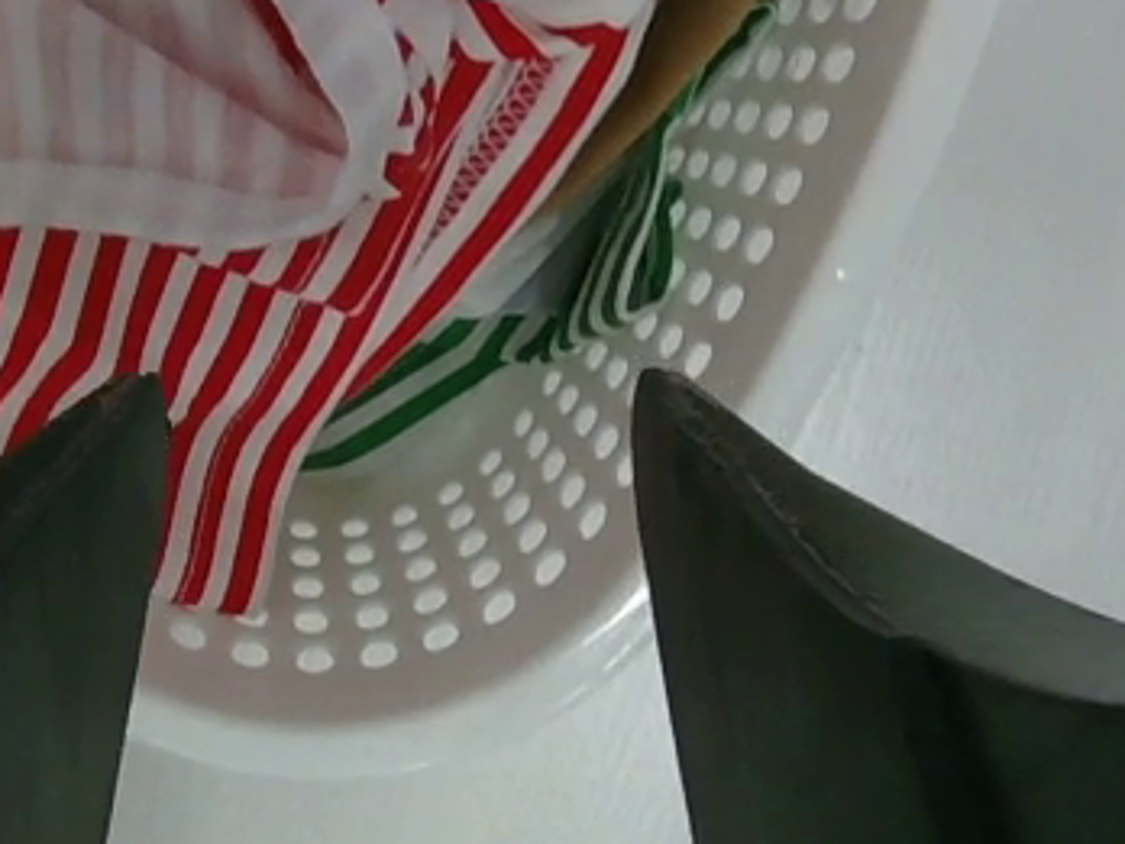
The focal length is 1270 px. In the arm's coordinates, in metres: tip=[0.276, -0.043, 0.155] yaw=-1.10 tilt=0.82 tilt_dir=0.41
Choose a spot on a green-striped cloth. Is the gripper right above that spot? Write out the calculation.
Green-striped cloth: pixel (625, 273)
Where the gripper would land: (373, 328)
Offset right in the image ≈ 0.047 m
Offset up in the image ≈ 0.009 m
Image right, in the arm's axes = (cos(yaw), sin(yaw)) = (cos(-1.10), sin(-1.10)) = (0.454, -0.891)
Image up, in the arm's axes = (-sin(yaw), cos(yaw)) = (0.891, 0.454)
Move = offset right · image right + offset up · image up = 0.047 · (0.454, -0.891) + 0.009 · (0.891, 0.454) = (0.029, -0.038) m
Goal = tip + move = (0.276, -0.043) + (0.029, -0.038) = (0.305, -0.081) m
Distance to move = √(0.029² + (-0.038)²) = 0.048 m
Lined up (within 0.02 m)? 0.048 ≥ 0.02, so no
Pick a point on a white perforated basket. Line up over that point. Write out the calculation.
White perforated basket: pixel (460, 583)
Where the gripper would land: (373, 328)
Offset right in the image ≈ 0.017 m
Offset up in the image ≈ -0.050 m
Image right, in the arm's axes = (cos(yaw), sin(yaw)) = (cos(-1.10), sin(-1.10)) = (0.454, -0.891)
Image up, in the arm's axes = (-sin(yaw), cos(yaw)) = (0.891, 0.454)
Move = offset right · image right + offset up · image up = 0.017 · (0.454, -0.891) + (-0.050) · (0.891, 0.454) = (-0.037, -0.038) m
Goal = tip + move = (0.276, -0.043) + (-0.037, -0.038) = (0.239, -0.081) m
Distance to move = √((-0.037)² + (-0.038)²) = 0.053 m
Lined up already (within 0.02 m)? 0.053 ≥ 0.02, so no
